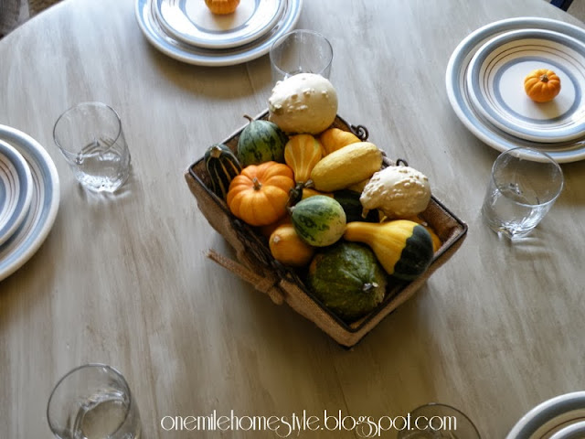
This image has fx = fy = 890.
Q: how far apart the dark green gourd @ (347, 280) and the yellow gourd @ (395, 245)
(Unit: metres)
A: 0.068 m.
Q: distance camera the centerpiece basket of gourds @ (322, 211)
(Unit: metres)
A: 1.027 m.
Q: I'd like to know the distance between the woven basket @ (292, 279) and the centerpiece basket of gourds @ (322, 211). (Unit: metres)
A: 0.090 m.
Q: Is the gap between the camera and the dark green gourd @ (347, 280) smaller than 2 m?
A: Yes.
Q: What's the distance from my viewpoint to the woven basket @ (292, 279)? (Unit: metres)
A: 1.051 m.
Q: What's the range from the camera to the yellow gourd @ (395, 245)? (Unit: metres)
A: 1.029 m.
Q: Any idea how far pixel (128, 352) is from pixel (524, 302)? (Unit: metres)
A: 0.513 m.
